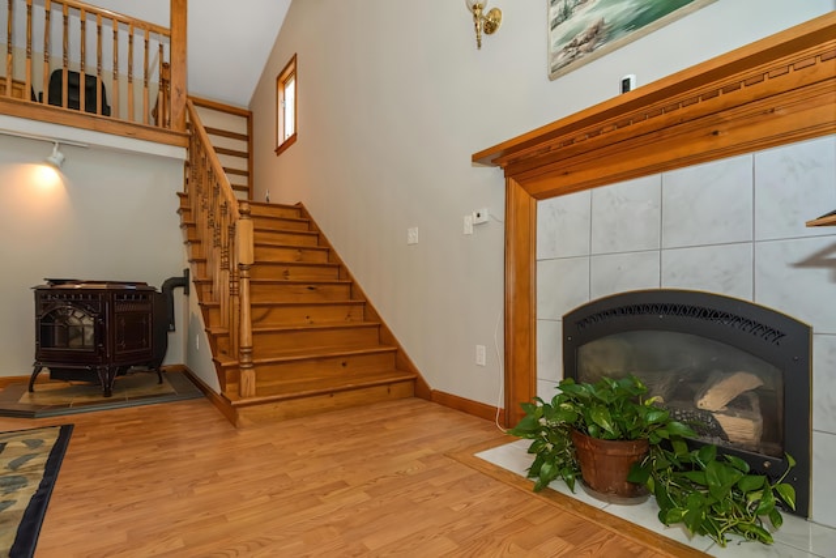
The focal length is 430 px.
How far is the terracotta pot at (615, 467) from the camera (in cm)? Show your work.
Opposite edges: (573, 447), (649, 447)
Real size ~ 26.7 cm
Apparent size = 649 - 573 = 76 px
Depth = focal length * real size / apparent size = 430 * 26.7 / 76 = 151.1 cm
